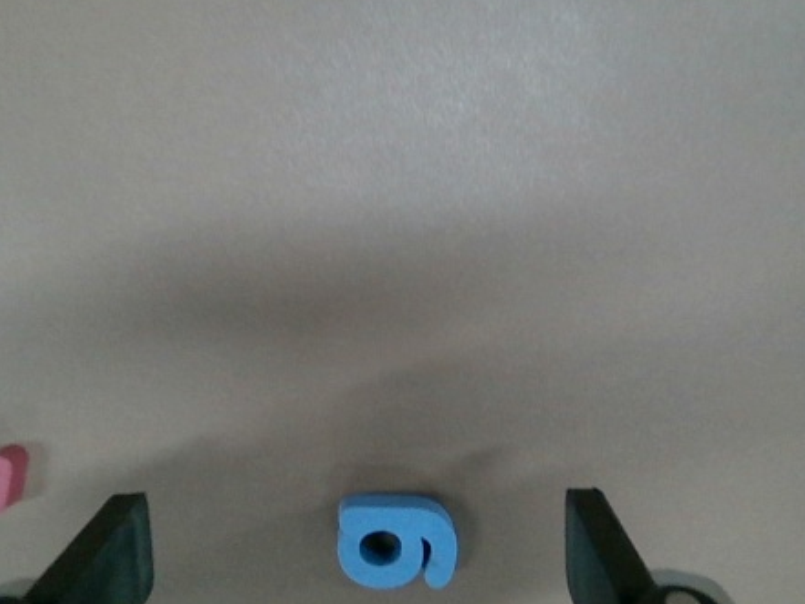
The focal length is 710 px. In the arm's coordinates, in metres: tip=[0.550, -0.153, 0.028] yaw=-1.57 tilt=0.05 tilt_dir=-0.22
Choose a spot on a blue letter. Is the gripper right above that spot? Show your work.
Blue letter: pixel (397, 541)
Spot straight below the gripper: (364, 449)
Error right in the image ≈ 0.009 m
Error up in the image ≈ -0.026 m
Image right, in the arm's axes = (cos(yaw), sin(yaw)) = (cos(-1.57), sin(-1.57)) = (0.001, -1.000)
Image up, in the arm's axes = (-sin(yaw), cos(yaw)) = (1.000, 0.001)
Move = error right · image right + error up · image up = 0.009 · (0.001, -1.000) + (-0.026) · (1.000, 0.001) = (-0.026, -0.009) m
Goal = tip + move = (0.550, -0.153) + (-0.026, -0.009) = (0.524, -0.162) m
Distance to move = √((-0.026)² + (-0.009)²) = 0.028 m
Lined up (within 0.02 m)? 0.028 ≥ 0.02, so no
